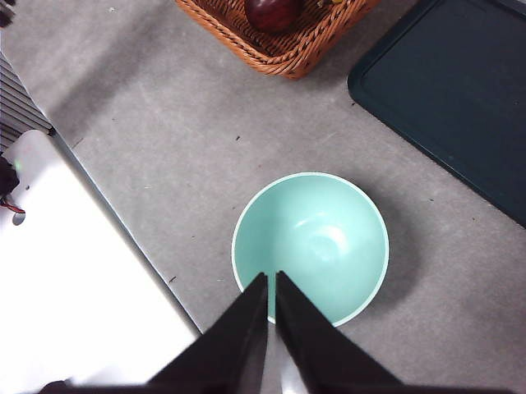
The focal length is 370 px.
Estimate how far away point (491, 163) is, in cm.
30.7
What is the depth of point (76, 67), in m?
0.499
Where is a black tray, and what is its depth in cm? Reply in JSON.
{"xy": [442, 80], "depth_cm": 34.1}
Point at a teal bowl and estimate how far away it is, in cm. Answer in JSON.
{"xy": [311, 226], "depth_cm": 33.9}
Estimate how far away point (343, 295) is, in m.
0.305
